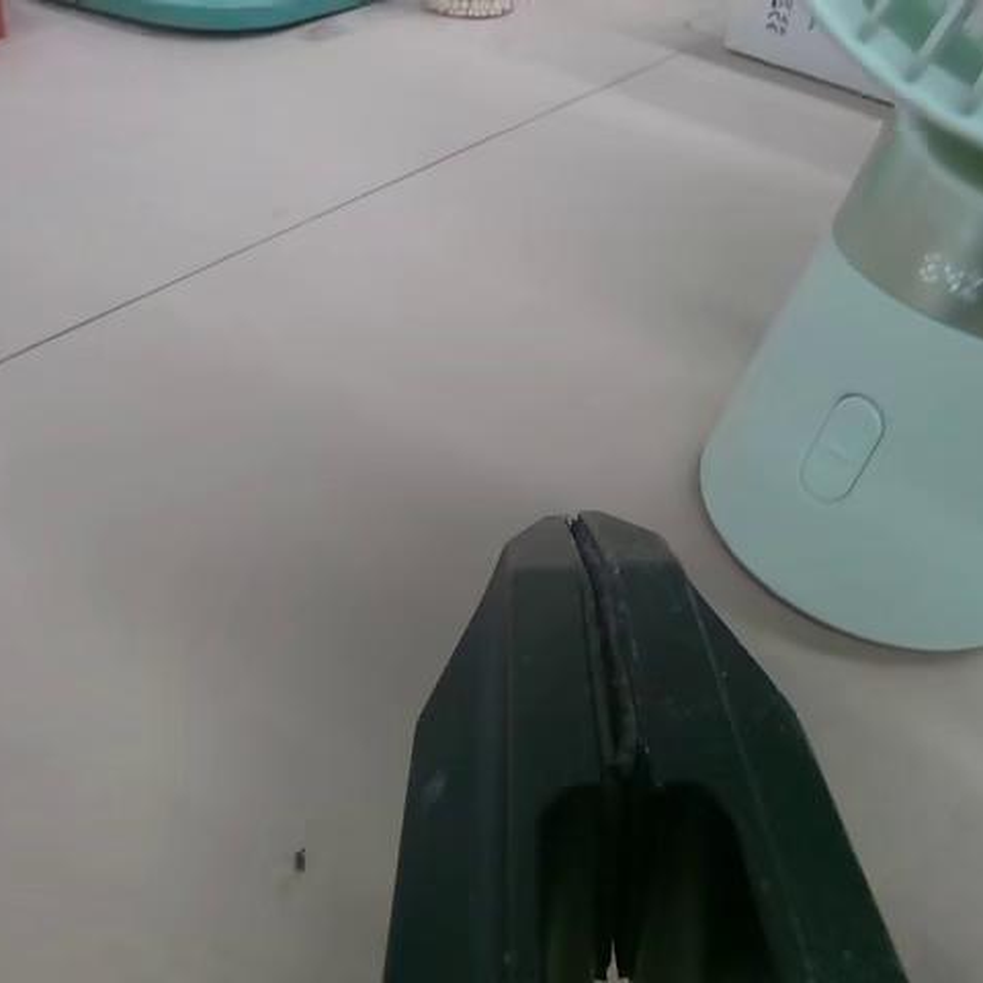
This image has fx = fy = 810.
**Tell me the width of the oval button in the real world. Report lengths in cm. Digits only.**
1.0

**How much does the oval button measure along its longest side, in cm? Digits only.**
2.2

